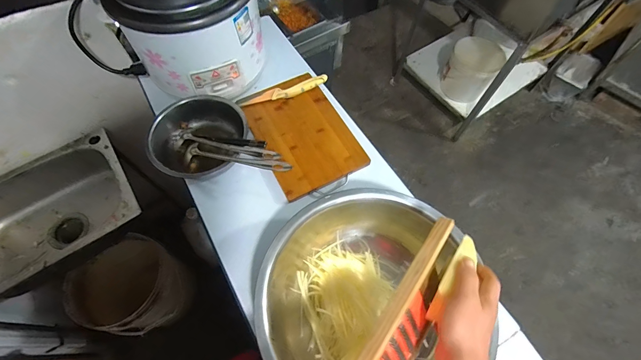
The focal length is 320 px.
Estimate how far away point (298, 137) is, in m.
0.719
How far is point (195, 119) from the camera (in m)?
0.637
